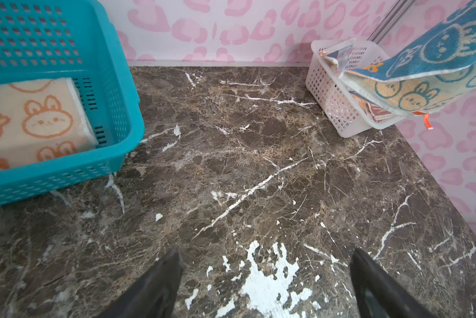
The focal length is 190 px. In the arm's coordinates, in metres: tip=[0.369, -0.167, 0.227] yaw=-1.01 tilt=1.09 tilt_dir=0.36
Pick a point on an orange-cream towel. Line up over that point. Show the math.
Orange-cream towel: pixel (43, 118)
Spot straight below the gripper: (205, 276)
Gap right in the image ≈ -0.249 m
Gap up in the image ≈ 0.173 m
Image right, in the arm's axes = (cos(yaw), sin(yaw)) = (cos(-1.01), sin(-1.01)) = (0.532, -0.847)
Image up, in the arm's axes = (-sin(yaw), cos(yaw)) = (0.847, 0.532)
Move = gap right × image right + gap up × image up = -0.249 × (0.532, -0.847) + 0.173 × (0.847, 0.532) = (0.014, 0.303) m
Goal = tip + move = (0.369, -0.167) + (0.014, 0.303) = (0.383, 0.136) m
Length of the move = √(0.014² + 0.303²) = 0.303 m
Lined up to begin with (within 0.02 m)? 0.303 ≥ 0.02, so no
